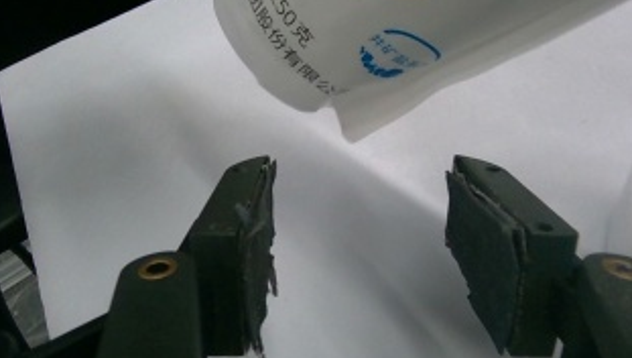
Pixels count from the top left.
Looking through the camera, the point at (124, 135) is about 24.4 centimeters away.
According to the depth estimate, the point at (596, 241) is 14.1 centimeters from the camera.
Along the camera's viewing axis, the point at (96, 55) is 32.0 centimeters out.
